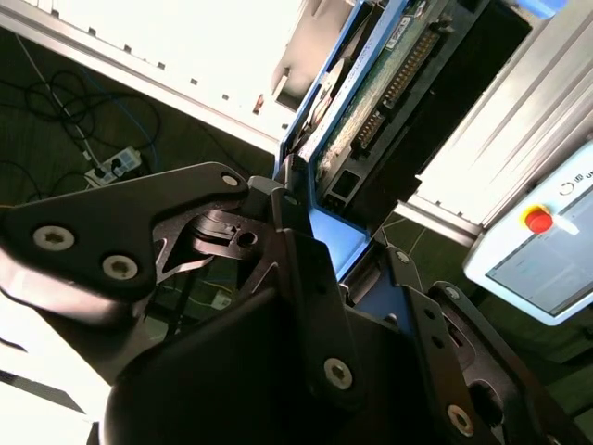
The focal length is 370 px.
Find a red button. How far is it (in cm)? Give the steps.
Position in the image: (538, 219)
Edges: (530, 212), (547, 229)
Size in the image = √((547 - 530)² + (229 - 212)²) = 24 px
Physical size ≈ 2.9 cm
Depth = focal length × physical size / size in the image = 370 × 2.9 / 24 = 44.7 cm
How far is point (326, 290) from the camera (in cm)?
8.4
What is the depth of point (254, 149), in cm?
136.3
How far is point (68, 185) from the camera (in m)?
1.43
